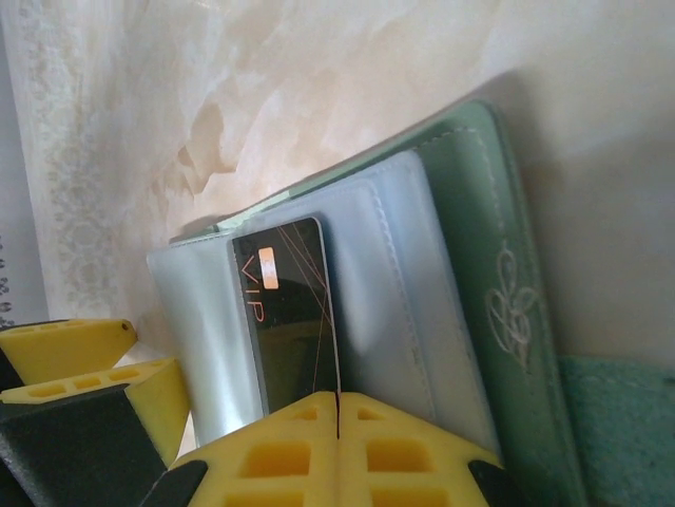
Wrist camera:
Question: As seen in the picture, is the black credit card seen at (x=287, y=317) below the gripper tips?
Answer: No.

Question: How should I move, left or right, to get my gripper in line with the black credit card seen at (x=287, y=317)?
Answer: That's left.

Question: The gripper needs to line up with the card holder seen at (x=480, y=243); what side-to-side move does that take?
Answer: For the card holder seen at (x=480, y=243): 1 in right.

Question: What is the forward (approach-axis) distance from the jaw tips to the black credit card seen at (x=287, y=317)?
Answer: I'd say 1 in.

